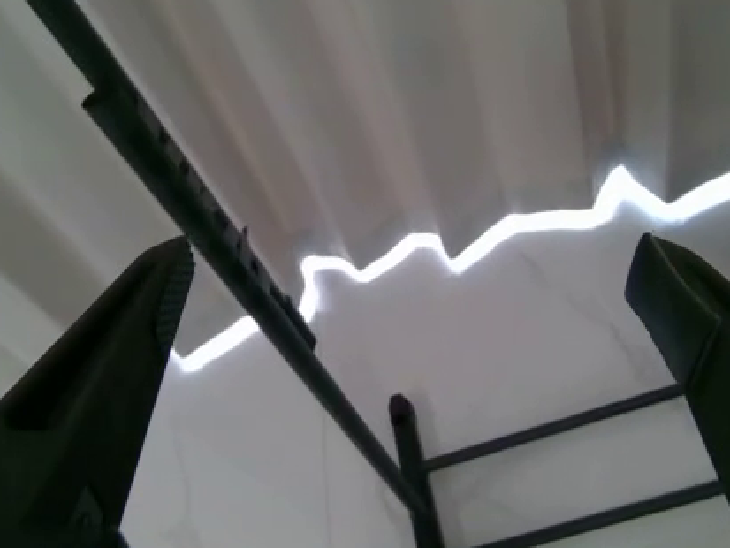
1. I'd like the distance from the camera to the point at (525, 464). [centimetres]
84.3 centimetres from the camera.
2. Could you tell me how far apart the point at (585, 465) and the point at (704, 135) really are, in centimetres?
About 56.8 centimetres, straight-line.
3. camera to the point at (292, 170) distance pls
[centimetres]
Looks like 90.0 centimetres.
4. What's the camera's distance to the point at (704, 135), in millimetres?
Around 935 millimetres.
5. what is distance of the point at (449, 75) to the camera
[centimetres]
Around 80.9 centimetres.
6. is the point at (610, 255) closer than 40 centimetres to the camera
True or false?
false
